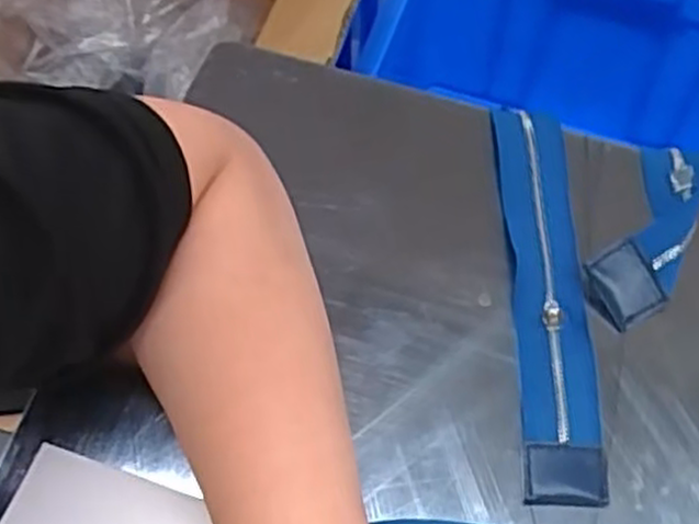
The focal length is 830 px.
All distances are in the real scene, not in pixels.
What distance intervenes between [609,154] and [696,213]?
5.5 centimetres

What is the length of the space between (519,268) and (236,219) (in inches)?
5.17

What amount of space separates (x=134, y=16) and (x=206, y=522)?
556 mm

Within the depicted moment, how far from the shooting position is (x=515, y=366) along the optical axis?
35.9 centimetres

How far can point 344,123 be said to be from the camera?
41.5 centimetres

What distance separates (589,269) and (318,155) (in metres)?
0.136

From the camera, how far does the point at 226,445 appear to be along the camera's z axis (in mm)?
296

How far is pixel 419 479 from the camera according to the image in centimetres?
33.6

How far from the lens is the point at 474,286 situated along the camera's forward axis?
0.379 metres

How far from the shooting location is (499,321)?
37.1cm

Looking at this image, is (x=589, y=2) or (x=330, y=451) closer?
(x=330, y=451)

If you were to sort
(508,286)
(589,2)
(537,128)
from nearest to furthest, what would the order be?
(508,286) < (537,128) < (589,2)

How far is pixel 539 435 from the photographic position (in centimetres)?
34.0

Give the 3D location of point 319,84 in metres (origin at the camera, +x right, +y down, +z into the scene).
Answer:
(-0.014, -0.086, 0.431)

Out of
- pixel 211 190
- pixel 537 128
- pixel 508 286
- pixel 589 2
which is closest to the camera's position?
pixel 211 190

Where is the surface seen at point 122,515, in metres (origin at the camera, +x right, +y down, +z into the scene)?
(-0.092, 0.103, 0.329)

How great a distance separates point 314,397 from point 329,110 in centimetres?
16.6

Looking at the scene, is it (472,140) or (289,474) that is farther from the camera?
(472,140)

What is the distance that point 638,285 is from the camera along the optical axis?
1.213 feet

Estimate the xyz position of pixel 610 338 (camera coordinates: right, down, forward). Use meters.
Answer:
(0.116, 0.034, 0.366)

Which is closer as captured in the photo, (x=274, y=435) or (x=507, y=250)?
(x=274, y=435)

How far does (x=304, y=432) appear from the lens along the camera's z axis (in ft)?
0.978

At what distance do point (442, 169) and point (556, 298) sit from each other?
8.4 centimetres
